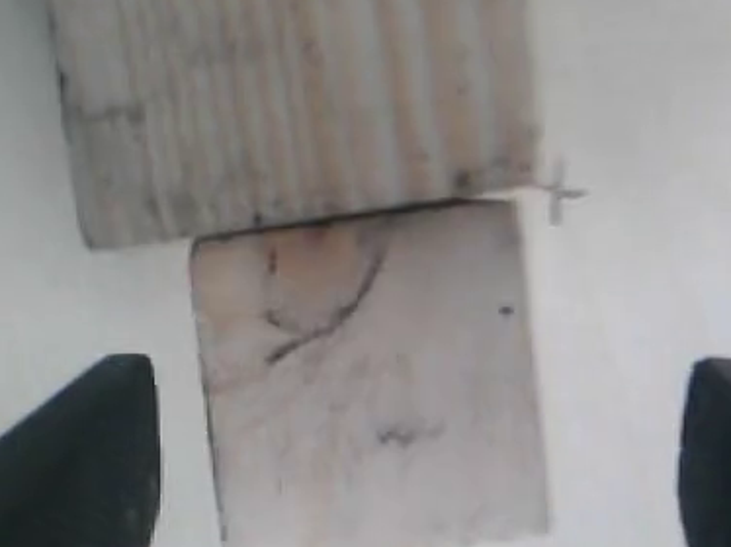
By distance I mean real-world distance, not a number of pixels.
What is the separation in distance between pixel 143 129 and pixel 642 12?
8.9 centimetres

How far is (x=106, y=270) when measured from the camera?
0.523ft

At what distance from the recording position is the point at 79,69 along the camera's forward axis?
0.328 ft

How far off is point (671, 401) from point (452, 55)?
8.6 cm

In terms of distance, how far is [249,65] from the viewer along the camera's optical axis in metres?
0.100

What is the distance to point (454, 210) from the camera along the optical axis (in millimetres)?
107

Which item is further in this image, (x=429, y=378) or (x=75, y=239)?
(x=75, y=239)

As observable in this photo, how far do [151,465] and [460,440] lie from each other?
38 mm

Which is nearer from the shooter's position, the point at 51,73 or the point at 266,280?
the point at 266,280

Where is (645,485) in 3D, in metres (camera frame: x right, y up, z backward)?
(0.046, -0.035, -0.163)

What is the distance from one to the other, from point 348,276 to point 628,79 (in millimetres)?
71

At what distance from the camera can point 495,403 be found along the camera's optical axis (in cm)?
11.0

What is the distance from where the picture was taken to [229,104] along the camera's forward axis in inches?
3.96

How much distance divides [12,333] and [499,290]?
8.9 centimetres

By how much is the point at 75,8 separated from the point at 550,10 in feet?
0.267

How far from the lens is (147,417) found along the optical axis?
11.7 centimetres

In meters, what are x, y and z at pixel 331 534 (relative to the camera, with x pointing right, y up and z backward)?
(-0.004, -0.029, -0.112)

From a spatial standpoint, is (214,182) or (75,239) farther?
(75,239)

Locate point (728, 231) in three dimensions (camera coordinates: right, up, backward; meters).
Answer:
(0.060, 0.007, -0.158)

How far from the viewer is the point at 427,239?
0.354ft

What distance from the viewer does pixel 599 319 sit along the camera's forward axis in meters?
0.160
